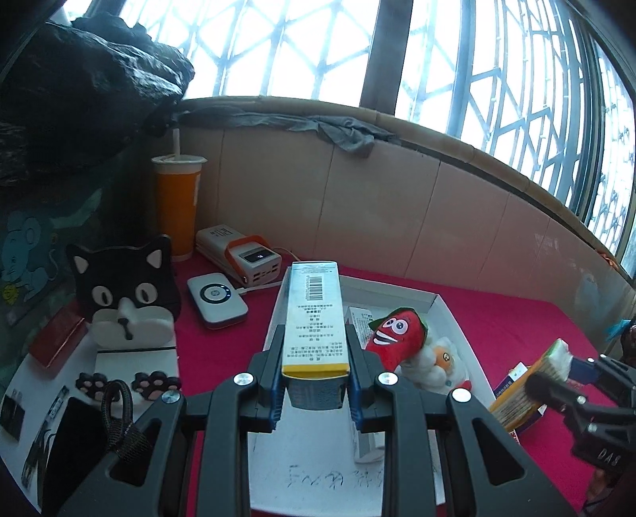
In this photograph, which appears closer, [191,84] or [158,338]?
[158,338]

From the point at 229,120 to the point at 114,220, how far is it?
0.258 m

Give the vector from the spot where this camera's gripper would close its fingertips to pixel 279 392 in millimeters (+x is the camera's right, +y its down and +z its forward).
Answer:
(-13, 9, -53)

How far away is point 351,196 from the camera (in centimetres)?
41.6

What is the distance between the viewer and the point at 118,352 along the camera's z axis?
184 mm

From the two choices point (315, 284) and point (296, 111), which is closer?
point (315, 284)

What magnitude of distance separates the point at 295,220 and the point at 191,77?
34.5 centimetres

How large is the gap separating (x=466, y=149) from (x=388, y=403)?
1.685ft

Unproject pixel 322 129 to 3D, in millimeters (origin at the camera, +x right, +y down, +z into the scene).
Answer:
(10, -231, 359)

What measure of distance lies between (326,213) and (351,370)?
37.3 centimetres

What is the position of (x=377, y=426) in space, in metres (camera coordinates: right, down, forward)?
(0.020, 0.052, 0.066)

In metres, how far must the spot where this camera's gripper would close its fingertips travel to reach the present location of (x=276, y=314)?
0.151

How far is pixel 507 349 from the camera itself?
1.055 ft

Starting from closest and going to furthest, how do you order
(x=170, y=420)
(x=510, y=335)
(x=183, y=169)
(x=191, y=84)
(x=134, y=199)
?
(x=170, y=420) < (x=183, y=169) < (x=134, y=199) < (x=510, y=335) < (x=191, y=84)

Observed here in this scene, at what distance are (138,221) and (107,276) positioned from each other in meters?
0.233

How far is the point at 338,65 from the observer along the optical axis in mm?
464

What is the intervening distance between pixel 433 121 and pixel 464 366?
0.601m

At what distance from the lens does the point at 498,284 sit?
1.626 feet

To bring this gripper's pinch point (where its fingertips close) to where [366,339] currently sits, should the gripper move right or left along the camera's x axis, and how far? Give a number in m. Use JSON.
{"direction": "right", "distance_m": 0.053}

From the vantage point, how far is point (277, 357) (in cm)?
9.1

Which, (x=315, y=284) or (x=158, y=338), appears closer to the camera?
(x=315, y=284)

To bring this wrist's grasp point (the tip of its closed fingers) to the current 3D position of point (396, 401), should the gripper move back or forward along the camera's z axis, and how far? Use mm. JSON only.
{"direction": "back", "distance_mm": 65}

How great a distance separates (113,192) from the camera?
0.902 ft

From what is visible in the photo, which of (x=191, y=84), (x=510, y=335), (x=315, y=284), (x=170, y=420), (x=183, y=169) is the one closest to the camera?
(x=170, y=420)

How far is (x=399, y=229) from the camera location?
1.450 ft

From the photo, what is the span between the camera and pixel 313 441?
177 mm

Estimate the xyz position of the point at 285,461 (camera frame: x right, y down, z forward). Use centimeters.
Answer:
(-2.5, 16.1, 15.5)
